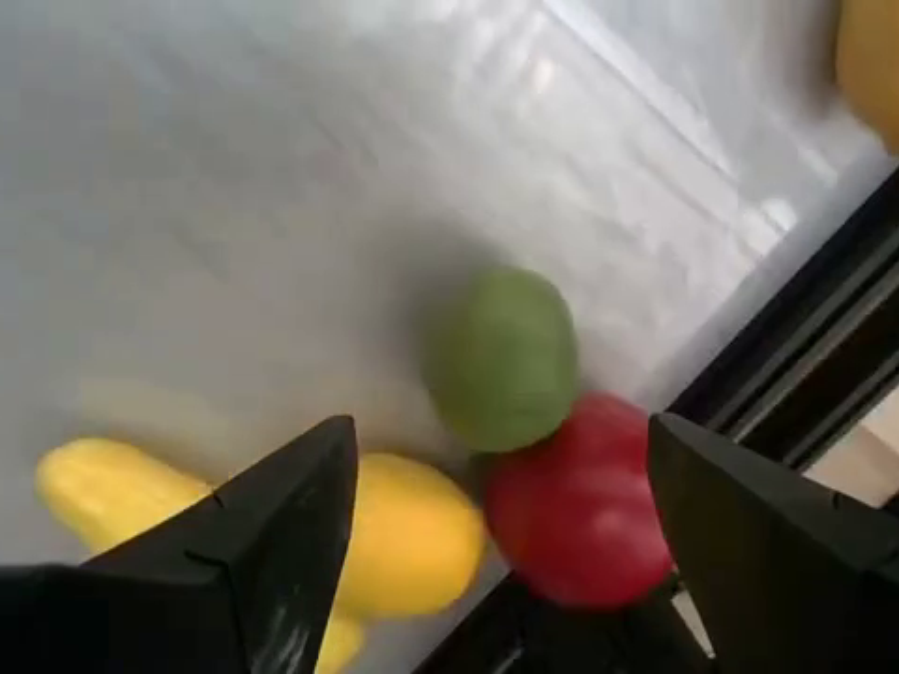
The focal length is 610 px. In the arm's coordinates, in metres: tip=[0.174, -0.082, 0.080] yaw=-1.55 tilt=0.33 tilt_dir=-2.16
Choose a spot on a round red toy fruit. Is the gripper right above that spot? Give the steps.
Round red toy fruit: pixel (581, 500)
Going straight down, the gripper lands at: (402, 254)
Offset right in the picture ~ 0.040 m
Offset up in the picture ~ -0.059 m
Picture right, in the arm's axes = (cos(yaw), sin(yaw)) = (cos(-1.55), sin(-1.55)) = (0.021, -1.000)
Picture up, in the arm's axes = (-sin(yaw), cos(yaw)) = (1.000, 0.021)
Move = offset right * picture right + offset up * picture up = 0.040 * (0.021, -1.000) + (-0.059) * (1.000, 0.021) = (-0.058, -0.041) m
Target = tip + move = (0.174, -0.082) + (-0.058, -0.041) = (0.116, -0.123) m
Distance to move = sqrt((-0.058)**2 + (-0.041)**2) = 0.071 m
Lined up (within 0.02 m)? 0.071 >= 0.02, so no
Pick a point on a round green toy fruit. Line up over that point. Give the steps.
Round green toy fruit: pixel (506, 356)
Going straight down, the gripper lands at: (402, 254)
Offset right in the picture ~ 0.021 m
Offset up in the picture ~ -0.017 m
Picture right, in the arm's axes = (cos(yaw), sin(yaw)) = (cos(-1.55), sin(-1.55)) = (0.021, -1.000)
Picture up, in the arm's axes = (-sin(yaw), cos(yaw)) = (1.000, 0.021)
Move = offset right * picture right + offset up * picture up = 0.021 * (0.021, -1.000) + (-0.017) * (1.000, 0.021) = (-0.017, -0.021) m
Target = tip + move = (0.174, -0.082) + (-0.017, -0.021) = (0.157, -0.103) m
Distance to move = sqrt((-0.017)**2 + (-0.021)**2) = 0.027 m
Lined up to begin with (within 0.02 m)? 0.027 >= 0.02, so no
